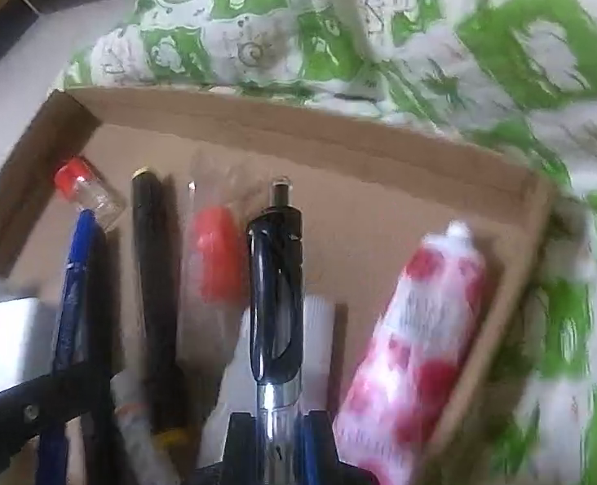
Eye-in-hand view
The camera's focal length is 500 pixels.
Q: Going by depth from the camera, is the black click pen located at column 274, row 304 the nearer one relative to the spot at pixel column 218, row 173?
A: Yes.
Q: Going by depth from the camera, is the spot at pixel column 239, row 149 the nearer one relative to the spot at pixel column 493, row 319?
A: No.
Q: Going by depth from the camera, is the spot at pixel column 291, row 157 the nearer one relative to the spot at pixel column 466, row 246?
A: No.
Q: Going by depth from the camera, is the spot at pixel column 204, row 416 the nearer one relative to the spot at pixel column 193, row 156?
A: Yes.
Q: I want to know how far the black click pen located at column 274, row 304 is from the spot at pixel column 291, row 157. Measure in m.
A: 0.129
